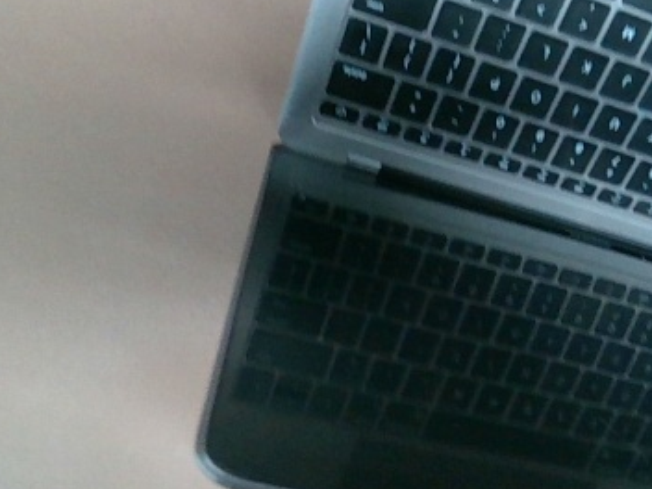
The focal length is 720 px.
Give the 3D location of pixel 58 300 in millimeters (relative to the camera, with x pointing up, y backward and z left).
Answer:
(-28, -368, 133)

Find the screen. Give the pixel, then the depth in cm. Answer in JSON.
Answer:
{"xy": [514, 363], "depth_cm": 21.1}

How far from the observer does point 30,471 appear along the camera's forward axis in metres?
0.43

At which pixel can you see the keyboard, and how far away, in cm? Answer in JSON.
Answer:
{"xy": [606, 47], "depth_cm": 28.3}

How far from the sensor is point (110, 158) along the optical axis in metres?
0.33

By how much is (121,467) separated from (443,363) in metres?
0.29

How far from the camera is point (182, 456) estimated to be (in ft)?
1.39

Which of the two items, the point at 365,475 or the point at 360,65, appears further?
the point at 360,65

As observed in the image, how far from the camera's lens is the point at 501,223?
0.32 metres

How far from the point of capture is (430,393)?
0.18m

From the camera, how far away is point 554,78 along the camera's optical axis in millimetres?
292

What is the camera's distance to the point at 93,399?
402 mm

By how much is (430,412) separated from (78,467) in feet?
1.05

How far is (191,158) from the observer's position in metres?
0.32

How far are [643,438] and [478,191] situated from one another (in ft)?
0.49

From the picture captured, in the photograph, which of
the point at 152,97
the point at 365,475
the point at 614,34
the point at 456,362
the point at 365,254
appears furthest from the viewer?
the point at 152,97

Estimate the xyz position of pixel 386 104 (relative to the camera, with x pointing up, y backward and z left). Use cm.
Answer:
(5.9, -30.1, -2.6)

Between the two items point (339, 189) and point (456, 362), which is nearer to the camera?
point (456, 362)

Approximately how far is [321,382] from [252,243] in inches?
2.66
